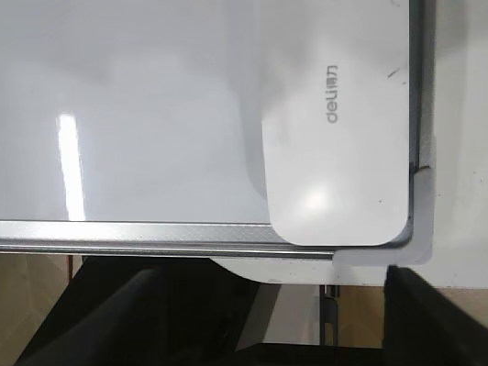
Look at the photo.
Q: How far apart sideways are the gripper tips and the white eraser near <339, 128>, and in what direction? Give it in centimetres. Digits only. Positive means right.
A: 2.9
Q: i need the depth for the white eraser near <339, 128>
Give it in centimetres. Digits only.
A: 18.4
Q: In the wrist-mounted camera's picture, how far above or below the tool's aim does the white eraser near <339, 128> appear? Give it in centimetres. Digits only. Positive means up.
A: 2.5
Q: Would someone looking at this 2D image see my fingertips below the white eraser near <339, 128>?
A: yes
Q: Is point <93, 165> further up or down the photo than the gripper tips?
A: up
